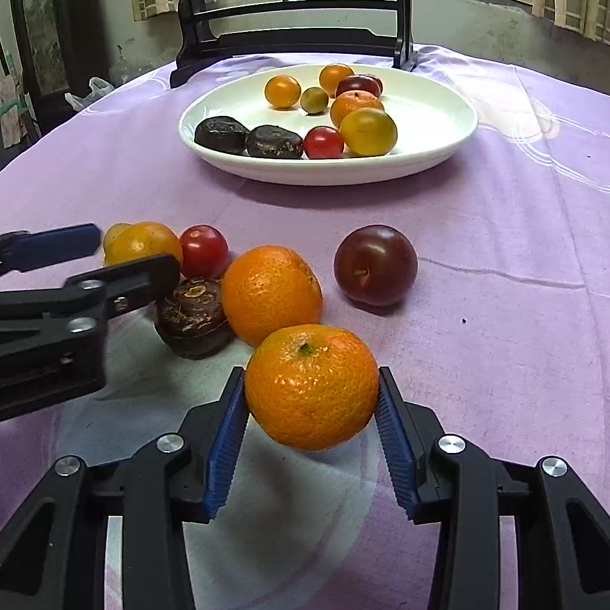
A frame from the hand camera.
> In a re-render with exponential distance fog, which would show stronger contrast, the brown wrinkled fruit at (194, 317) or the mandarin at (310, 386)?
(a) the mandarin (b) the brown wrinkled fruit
(a)
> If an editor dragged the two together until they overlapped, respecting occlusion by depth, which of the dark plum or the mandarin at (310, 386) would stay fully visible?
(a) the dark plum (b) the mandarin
(b)
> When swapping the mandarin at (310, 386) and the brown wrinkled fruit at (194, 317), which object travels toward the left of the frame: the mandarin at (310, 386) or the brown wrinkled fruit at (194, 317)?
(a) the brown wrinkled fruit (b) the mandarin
(b)
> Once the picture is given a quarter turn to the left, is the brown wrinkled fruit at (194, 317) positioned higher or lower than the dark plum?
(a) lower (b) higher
(a)
